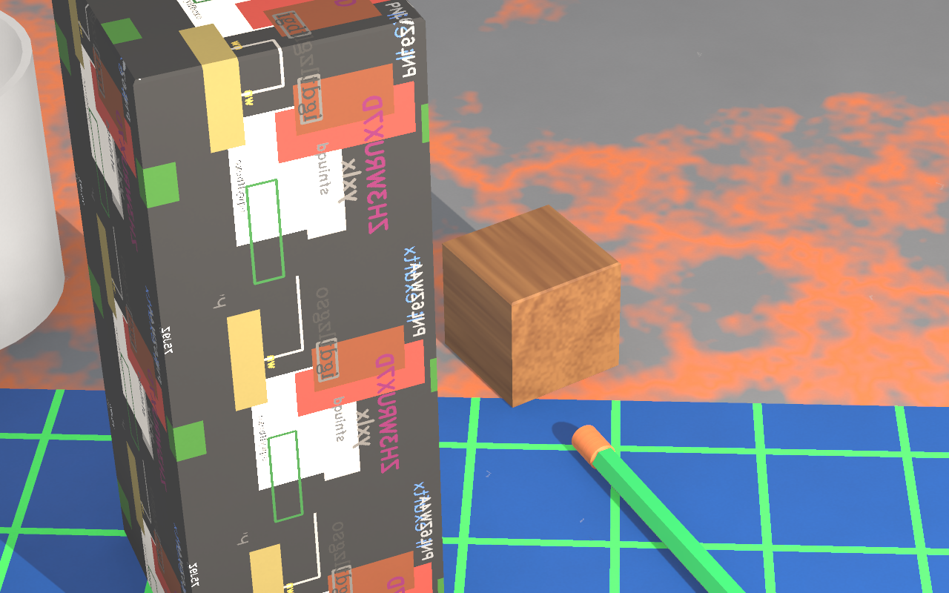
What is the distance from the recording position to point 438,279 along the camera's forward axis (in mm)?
782

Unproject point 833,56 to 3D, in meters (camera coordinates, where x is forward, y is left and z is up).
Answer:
(0.900, -0.138, 0.092)

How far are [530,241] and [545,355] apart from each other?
3.6 cm

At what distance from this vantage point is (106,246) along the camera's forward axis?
1.943ft

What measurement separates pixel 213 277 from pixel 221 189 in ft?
0.078

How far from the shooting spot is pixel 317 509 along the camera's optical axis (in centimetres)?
60.0

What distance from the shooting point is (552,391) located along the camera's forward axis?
0.730 m

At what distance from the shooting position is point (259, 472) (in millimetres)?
586

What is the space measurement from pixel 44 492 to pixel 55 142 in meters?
0.201

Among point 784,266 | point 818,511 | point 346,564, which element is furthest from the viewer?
point 784,266

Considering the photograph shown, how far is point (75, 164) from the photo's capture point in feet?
1.983

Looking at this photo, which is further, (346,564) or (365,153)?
(346,564)

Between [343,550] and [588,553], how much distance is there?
0.089 meters

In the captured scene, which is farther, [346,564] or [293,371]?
[346,564]

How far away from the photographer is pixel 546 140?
85.4 cm

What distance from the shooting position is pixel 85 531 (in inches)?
26.79

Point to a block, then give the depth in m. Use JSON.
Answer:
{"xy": [531, 305], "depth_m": 0.706}

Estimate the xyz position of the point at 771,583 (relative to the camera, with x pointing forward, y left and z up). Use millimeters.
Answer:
(658, -83, -81)
